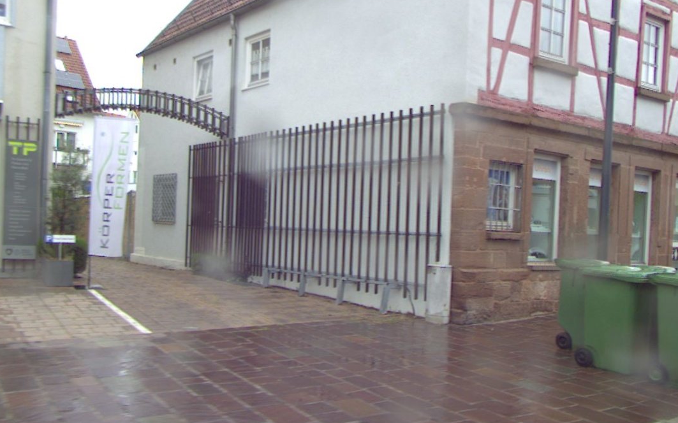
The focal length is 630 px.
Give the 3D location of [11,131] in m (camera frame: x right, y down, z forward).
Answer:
(-6.15, -1.44, 11.32)

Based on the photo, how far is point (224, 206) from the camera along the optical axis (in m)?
13.8

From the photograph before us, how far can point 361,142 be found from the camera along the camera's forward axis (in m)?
10.6

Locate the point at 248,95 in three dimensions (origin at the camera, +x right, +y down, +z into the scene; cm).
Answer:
(-193, -234, 1319)

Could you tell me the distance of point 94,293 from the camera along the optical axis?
9522mm

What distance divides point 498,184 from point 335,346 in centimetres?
379

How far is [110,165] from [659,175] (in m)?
10.3

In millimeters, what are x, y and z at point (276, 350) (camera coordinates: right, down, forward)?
(-1216, 2573, 11977)

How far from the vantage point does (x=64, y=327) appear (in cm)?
713

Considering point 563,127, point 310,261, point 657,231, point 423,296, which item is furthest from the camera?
point 657,231

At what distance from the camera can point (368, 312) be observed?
9.51 metres

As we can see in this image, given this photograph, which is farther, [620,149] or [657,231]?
[657,231]

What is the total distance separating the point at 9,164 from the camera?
11.2 m

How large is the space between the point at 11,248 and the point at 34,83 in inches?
120

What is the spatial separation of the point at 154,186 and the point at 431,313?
9671 millimetres

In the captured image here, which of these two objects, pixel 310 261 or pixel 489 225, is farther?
pixel 310 261

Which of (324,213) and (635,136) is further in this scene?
(635,136)

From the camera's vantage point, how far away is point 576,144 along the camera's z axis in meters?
11.0

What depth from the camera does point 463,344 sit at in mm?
9205

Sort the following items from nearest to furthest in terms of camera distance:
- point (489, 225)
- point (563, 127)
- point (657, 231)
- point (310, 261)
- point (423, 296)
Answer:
point (423, 296)
point (489, 225)
point (563, 127)
point (310, 261)
point (657, 231)

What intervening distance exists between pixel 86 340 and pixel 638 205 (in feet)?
34.9

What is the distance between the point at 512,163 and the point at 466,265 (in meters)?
1.84

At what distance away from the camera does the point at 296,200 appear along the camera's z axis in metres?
11.7
